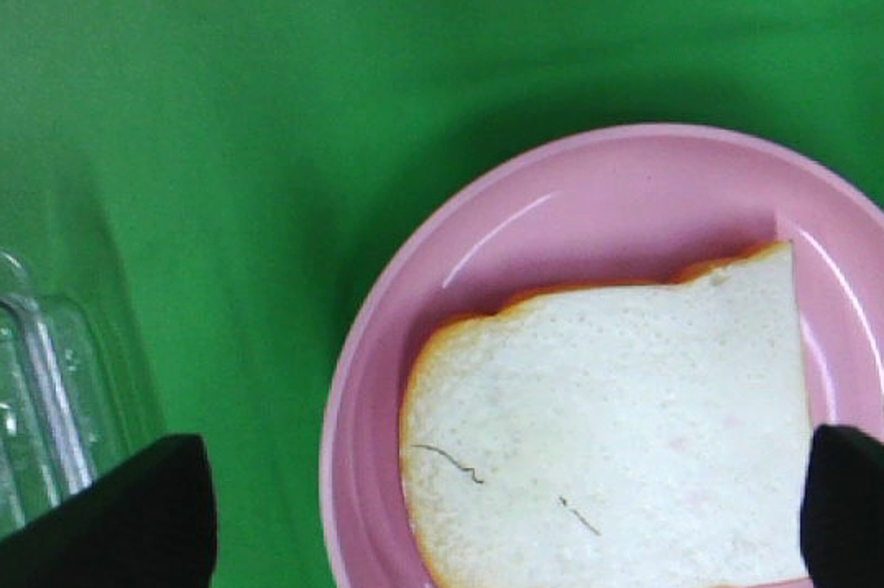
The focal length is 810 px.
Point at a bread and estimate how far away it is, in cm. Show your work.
Position in the image: (607, 437)
Endpoints: (404, 483), (806, 407)
Apparent size = √((806 - 404)² + (483 - 407)²) = 409 px
True size ≈ 12.9 cm
Distance = focal length × true size / apparent size = 810 × 12.9 / 409 = 25.5 cm
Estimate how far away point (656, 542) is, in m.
0.255
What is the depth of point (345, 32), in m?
0.255
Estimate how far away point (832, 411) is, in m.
0.283
